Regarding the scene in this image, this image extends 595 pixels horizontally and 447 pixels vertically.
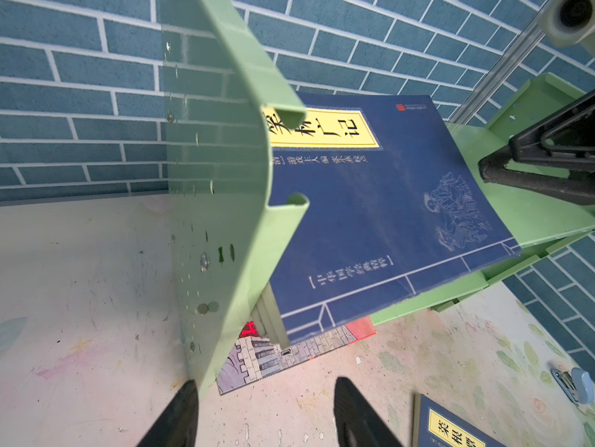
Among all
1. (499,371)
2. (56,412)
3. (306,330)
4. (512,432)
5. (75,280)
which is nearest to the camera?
(306,330)

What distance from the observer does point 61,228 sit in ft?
1.190

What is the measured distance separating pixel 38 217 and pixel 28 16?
258mm

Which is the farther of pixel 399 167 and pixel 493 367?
pixel 493 367

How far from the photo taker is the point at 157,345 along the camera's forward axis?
12.54 inches

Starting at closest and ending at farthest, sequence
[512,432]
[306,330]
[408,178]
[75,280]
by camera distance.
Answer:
[306,330], [408,178], [75,280], [512,432]

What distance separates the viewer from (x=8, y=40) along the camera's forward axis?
26.4 cm

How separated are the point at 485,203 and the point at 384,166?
8.7 centimetres

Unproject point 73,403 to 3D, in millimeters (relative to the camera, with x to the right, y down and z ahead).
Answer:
(-264, 197, 247)

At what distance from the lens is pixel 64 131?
1.144ft

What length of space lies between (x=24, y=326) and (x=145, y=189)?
0.952ft

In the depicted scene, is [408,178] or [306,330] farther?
[408,178]

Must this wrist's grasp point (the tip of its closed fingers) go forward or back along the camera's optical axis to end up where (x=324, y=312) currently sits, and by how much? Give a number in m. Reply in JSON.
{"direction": "forward", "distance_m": 0.019}

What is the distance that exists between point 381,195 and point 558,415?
2.247 ft

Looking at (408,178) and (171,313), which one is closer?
(408,178)

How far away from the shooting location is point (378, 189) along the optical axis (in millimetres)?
166

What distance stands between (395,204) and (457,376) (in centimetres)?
48.9

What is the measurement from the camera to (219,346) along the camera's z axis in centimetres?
13.0

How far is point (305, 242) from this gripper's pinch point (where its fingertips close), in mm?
62

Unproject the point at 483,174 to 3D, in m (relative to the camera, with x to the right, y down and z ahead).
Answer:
(0.138, -0.033, 0.213)

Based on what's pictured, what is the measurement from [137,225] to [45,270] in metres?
0.141

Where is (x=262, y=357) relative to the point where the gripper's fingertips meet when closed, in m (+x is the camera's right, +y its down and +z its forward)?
(-0.023, 0.068, 0.152)

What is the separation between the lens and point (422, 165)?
0.198 meters

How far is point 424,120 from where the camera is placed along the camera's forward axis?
23.0 centimetres

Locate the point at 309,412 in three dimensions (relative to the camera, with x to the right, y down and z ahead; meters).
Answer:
(0.016, 0.254, 0.346)

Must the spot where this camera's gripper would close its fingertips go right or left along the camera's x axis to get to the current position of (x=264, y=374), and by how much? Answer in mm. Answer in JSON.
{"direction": "left", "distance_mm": 20}

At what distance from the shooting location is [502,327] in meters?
0.625
